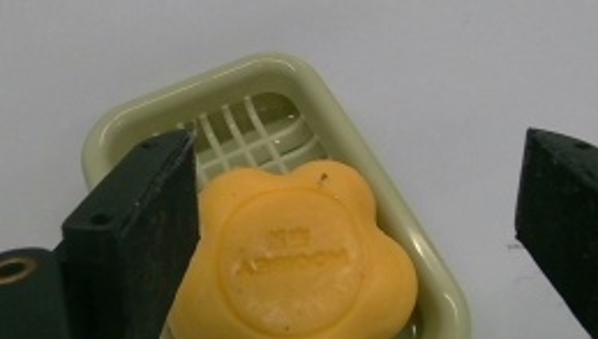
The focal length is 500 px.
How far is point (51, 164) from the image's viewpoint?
19.4 centimetres

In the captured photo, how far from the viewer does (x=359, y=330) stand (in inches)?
4.95

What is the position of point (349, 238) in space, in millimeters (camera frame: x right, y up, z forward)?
(13, -18, 130)

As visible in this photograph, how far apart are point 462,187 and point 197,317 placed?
114mm

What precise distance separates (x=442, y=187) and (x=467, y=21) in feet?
0.294

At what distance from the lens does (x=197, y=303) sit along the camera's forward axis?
12.6 centimetres

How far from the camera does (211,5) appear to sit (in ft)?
0.763

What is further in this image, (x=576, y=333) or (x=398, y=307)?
(x=576, y=333)

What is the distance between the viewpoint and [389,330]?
0.434ft

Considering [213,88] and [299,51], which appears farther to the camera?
[299,51]

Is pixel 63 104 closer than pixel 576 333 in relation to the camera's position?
No

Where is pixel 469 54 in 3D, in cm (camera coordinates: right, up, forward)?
(7.7, 5.2, 22.2)

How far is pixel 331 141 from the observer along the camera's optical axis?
0.170 m

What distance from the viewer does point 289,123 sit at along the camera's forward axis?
7.31 inches

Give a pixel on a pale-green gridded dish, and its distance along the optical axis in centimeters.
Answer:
[271,84], 18.2 centimeters

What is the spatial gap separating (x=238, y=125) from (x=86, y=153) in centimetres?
5.3

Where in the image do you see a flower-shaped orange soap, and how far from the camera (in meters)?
(296, 277), 0.125 meters

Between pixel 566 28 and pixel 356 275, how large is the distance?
0.179 meters

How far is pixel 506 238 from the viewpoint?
184 millimetres
